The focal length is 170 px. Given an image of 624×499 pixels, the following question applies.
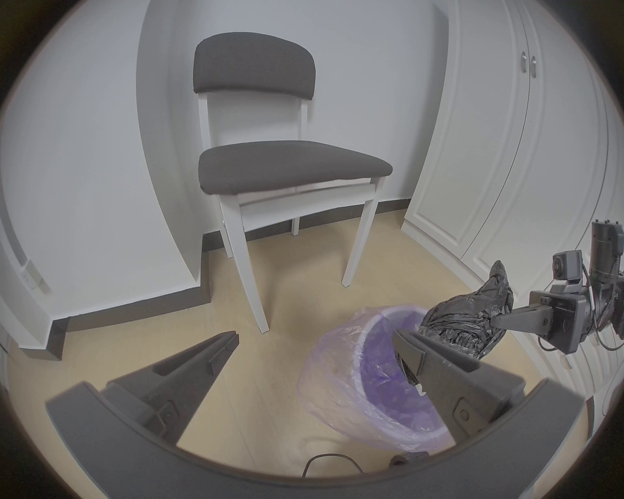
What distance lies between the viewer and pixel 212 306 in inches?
19.52

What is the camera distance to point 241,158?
0.758ft

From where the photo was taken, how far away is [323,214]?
2.950 ft

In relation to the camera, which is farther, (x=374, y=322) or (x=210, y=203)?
(x=210, y=203)

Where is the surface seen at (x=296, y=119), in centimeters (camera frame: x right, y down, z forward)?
(-5.4, -48.8, 53.2)

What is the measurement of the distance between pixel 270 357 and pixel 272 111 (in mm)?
781

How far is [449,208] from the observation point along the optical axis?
2.133 feet

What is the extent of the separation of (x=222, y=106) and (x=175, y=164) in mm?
237

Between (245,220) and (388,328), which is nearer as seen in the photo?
(245,220)

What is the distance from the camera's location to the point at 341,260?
0.721 meters

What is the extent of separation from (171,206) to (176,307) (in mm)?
325

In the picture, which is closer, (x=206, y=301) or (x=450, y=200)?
(x=206, y=301)

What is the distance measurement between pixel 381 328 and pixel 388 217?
3.203ft

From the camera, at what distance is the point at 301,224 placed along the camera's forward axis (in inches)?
33.64

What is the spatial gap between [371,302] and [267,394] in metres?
0.433

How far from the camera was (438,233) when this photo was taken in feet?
2.412

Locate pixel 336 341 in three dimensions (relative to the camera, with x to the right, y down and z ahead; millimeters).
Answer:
(39, 141, 238)

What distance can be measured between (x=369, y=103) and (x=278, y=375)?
106.7cm

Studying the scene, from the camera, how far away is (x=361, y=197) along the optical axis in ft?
1.171

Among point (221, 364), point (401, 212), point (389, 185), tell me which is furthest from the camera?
point (401, 212)

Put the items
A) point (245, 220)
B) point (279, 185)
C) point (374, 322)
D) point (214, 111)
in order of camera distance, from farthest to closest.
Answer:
point (214, 111) → point (374, 322) → point (245, 220) → point (279, 185)

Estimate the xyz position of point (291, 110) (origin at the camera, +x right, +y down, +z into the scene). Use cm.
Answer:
(-7.3, -50.6, 50.3)

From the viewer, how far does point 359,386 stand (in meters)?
0.184
